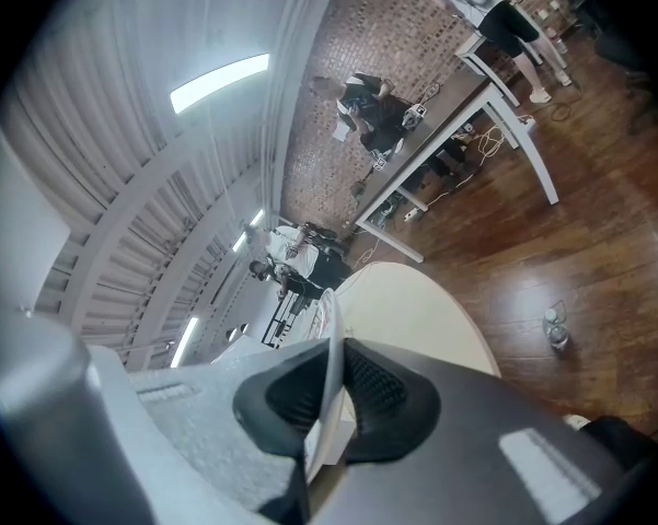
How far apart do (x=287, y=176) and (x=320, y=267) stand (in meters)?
2.81

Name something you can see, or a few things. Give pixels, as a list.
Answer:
- plate [335,359]

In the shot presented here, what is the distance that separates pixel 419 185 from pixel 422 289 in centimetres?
226.9

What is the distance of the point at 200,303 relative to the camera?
3.55 meters

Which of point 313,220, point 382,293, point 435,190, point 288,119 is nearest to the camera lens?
point 382,293

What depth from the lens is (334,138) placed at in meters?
2.32

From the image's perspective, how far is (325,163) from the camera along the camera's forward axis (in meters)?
2.83

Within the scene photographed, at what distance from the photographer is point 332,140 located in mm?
2377

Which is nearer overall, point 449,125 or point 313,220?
point 449,125

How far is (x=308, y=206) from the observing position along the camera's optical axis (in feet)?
13.43

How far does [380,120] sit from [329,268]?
4.700 ft

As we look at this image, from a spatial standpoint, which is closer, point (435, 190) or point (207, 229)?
point (435, 190)

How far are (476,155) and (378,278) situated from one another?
1.69m

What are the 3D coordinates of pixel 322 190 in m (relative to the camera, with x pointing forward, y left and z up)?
(3.459, 0.156, 1.573)

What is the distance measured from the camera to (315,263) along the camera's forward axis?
1.69 m

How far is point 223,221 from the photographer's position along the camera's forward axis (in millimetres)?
2645

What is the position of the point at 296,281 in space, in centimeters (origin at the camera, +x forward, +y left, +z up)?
(231.9, 46.5, -27.1)

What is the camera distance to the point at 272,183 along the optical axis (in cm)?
376.6
